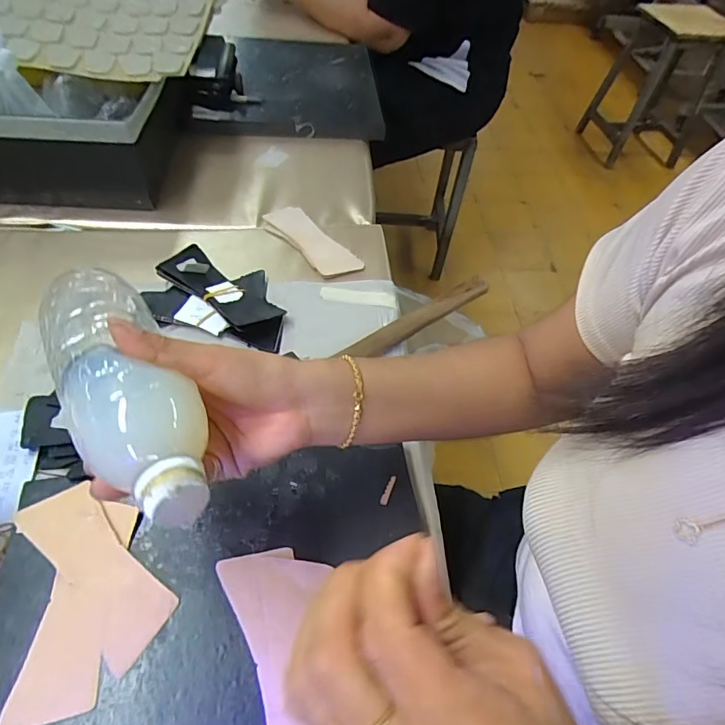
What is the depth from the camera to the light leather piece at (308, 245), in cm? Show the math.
Opposite edges: (274, 211), (348, 273)
Real size across the view ≈ 11.9 cm
Size in pixels = √((348 − 274)² + (273 − 211)²) = 97 px
Focal length ≈ 490 px
Depth = focal length × real size / size in pixels = 490 × 11.9 / 97 = 60.1 cm
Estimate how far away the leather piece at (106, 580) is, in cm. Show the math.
Opposite edges: (27, 507), (131, 666)
Real size across the view ≈ 13.5 cm
Size in pixels = √((131 − 27)² + (666 − 507)²) = 190 px
Depth = focal length × real size / size in pixels = 490 × 13.5 / 190 = 34.8 cm
